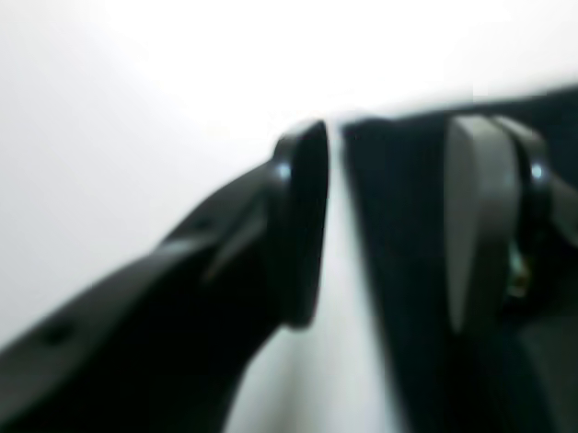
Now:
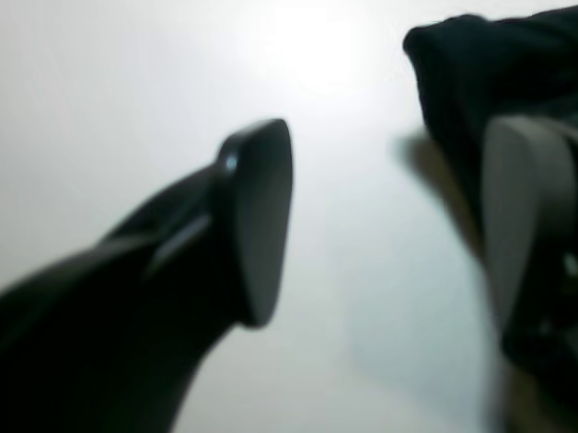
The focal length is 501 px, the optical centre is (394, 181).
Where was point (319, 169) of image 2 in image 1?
[125, 186]
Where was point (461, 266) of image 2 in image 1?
[344, 352]
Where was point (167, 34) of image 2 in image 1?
out of view
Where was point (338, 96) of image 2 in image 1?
[169, 65]
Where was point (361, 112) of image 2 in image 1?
[205, 93]
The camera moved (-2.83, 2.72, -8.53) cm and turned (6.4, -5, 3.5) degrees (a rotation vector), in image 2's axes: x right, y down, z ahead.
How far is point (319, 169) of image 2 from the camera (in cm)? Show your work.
Match in image 1: (125, 186)
Lens distortion: small
With the camera's turn undone = (125, 186) rotated by (-6.4, 5, -3.5) degrees = (179, 256)
Shift in x = 179 - 319 = -140 px
Pixels from centre = 179 - 394 = -215 px
Depth = (focal length * move right - pixels from centre * move ahead) / shift = (501 * (-2.83) - (-215) * (-8.53)) / (-140) = (-1417.83 - 1833.95) / (-140) = -3251.78 / (-140) = 23.2 cm
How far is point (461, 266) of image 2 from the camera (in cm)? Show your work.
Match in image 1: (344, 352)
Lens distortion: small
With the camera's turn undone = (344, 352) rotated by (-6.4, 5, -3.5) degrees = (399, 418)
Shift in y = 418 - 266 = 152 px
Pixels from centre = 418 - 181 = 237 px
Depth = (focal length * move down - pixels from centre * move ahead) / shift = (501 * 2.72 - 237 * (-8.53)) / 152 = (1362.72 - (-2021.61)) / 152 = 3384.33 / 152 = 22.3 cm
